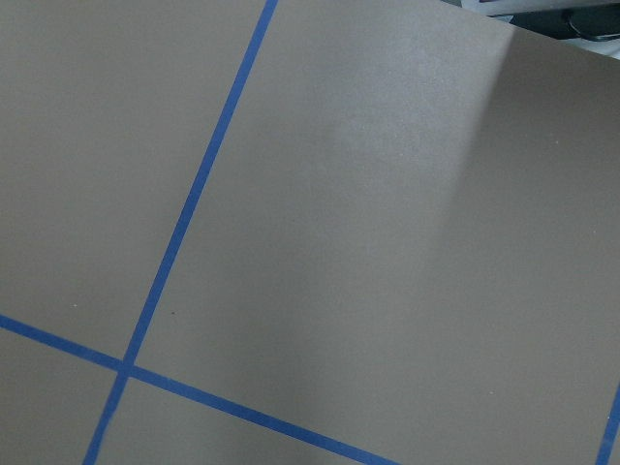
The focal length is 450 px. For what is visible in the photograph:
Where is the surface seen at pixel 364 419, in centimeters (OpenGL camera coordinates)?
(4.6, -15.8, -37.3)

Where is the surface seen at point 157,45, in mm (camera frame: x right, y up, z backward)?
(-139, 169, -406)

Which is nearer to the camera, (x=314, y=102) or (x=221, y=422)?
(x=221, y=422)

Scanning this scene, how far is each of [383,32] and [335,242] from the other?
0.196 meters

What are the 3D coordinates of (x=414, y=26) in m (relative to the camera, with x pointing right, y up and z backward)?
(0.094, 0.186, -0.406)

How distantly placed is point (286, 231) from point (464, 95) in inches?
7.87

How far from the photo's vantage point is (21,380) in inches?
14.89

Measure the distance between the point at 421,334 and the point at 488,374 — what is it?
0.064 m

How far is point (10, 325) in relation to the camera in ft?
1.256

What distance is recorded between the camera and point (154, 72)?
0.403m

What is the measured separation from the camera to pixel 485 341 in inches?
14.90

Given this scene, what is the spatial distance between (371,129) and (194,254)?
0.191 meters

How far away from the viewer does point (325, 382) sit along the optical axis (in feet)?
1.235

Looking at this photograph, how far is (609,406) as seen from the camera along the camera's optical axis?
373mm

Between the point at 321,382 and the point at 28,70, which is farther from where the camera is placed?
the point at 28,70

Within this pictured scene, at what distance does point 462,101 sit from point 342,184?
13.1 centimetres

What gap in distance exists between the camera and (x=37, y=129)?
1.309ft

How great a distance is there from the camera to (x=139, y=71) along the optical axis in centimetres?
40.3

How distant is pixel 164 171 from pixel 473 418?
33.8cm

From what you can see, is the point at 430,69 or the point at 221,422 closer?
the point at 221,422

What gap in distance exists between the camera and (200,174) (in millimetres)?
394
